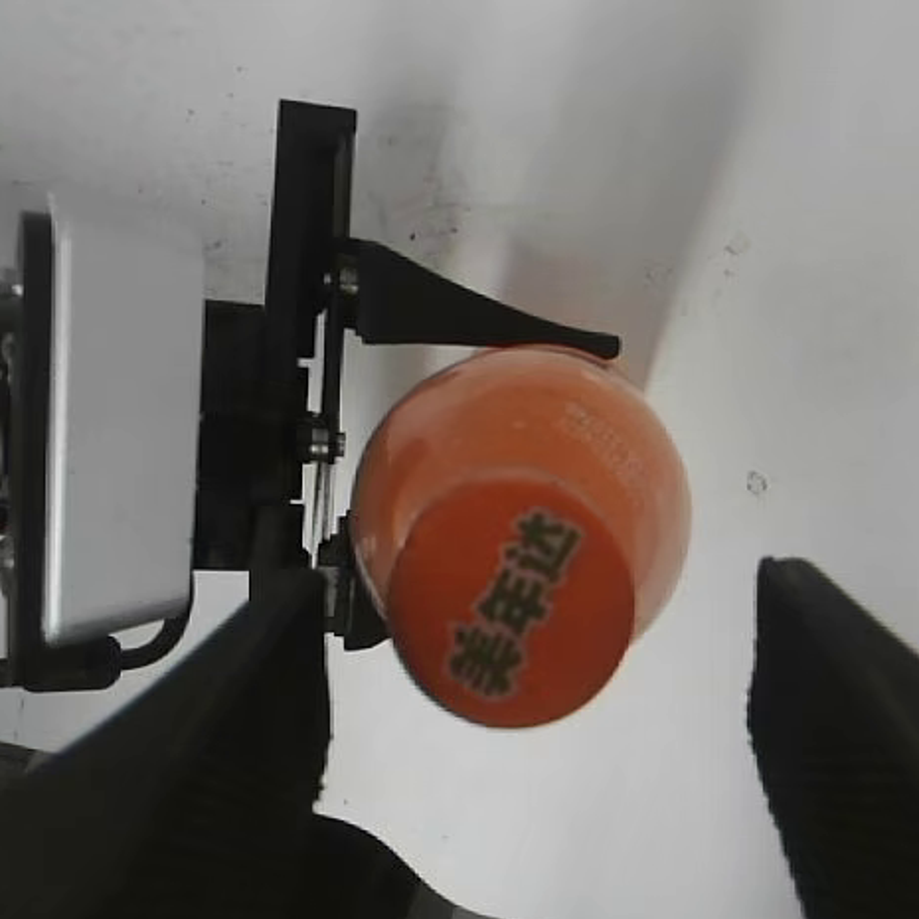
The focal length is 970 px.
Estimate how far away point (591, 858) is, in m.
0.371
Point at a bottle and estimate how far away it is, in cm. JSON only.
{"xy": [520, 495], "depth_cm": 10.7}
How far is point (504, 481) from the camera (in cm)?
10.9
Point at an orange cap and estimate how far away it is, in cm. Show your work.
Pixel: (512, 578)
Endpoints: (456, 712), (567, 490)
Span in pixels = √((567 − 456)² + (712 − 490)²) = 248 px
Real span ≈ 2.8 cm
Distance from the camera = focal length × real span / span in pixels = 970 × 2.8 / 248 = 11.0 cm
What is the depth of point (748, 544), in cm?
35.5
